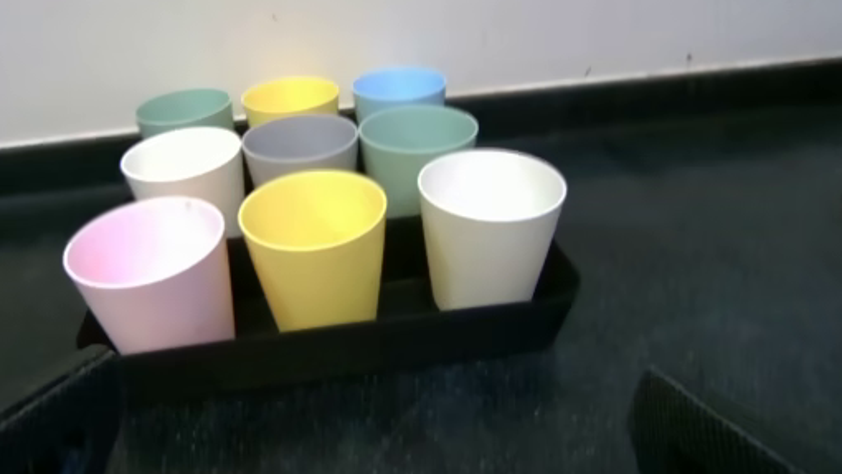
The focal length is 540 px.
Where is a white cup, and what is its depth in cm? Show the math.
Location: (489, 189)
Endpoints: (488, 149), (505, 302)
Apparent span = √((505 − 488)² + (302 − 149)²) = 154 px
Real span ≈ 8.9 cm
Depth = focal length × real span ÷ apparent span = 540 × 8.9 ÷ 154 = 31.2 cm
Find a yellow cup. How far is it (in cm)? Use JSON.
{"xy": [314, 213], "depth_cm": 31.0}
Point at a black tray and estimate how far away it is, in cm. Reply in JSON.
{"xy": [416, 336], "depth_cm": 27.4}
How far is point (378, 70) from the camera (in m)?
0.45
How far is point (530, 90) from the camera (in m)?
0.51
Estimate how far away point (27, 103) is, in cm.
48.3
